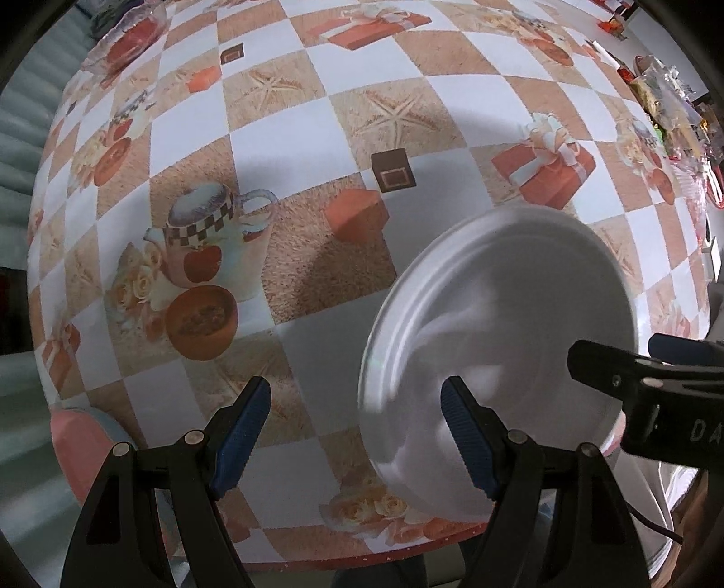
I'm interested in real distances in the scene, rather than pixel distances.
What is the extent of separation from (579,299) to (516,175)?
0.084 m

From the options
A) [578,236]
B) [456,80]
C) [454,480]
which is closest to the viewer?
[578,236]

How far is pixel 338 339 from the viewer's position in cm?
14.0

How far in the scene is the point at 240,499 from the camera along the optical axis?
0.143 m

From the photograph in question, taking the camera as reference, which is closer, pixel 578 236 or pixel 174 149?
pixel 578 236

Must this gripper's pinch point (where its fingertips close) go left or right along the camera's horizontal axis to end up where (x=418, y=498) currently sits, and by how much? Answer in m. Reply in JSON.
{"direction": "right", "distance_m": 0.026}

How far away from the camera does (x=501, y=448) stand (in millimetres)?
65

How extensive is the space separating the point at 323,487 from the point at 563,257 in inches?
6.89

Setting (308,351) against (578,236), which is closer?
(578,236)

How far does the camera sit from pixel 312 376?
141mm

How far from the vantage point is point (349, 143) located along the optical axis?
0.451ft

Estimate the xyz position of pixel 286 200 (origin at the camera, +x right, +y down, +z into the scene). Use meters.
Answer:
(-0.038, -0.058, 0.139)

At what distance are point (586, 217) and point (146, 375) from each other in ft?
1.036

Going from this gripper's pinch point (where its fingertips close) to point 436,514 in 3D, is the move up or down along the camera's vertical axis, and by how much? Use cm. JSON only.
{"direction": "down", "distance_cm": 5.4}

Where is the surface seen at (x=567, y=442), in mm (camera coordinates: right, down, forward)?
(112, 71, 103)

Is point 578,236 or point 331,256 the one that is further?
point 331,256

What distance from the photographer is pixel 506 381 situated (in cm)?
13.0

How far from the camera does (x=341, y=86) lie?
0.137 m

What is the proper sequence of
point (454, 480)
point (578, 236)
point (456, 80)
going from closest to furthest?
point (578, 236) → point (454, 480) → point (456, 80)

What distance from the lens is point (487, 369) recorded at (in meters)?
0.130

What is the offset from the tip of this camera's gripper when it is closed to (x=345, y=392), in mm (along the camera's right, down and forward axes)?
(-5, 9, 10)

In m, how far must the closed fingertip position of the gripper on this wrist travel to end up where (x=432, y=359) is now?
0.038

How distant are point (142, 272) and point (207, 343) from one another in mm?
71

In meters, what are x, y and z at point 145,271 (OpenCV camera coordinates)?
(-0.136, -0.024, 0.142)

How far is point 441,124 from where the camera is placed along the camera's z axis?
13.5 cm

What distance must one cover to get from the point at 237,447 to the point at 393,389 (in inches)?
2.18

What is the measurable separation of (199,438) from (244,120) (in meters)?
0.178
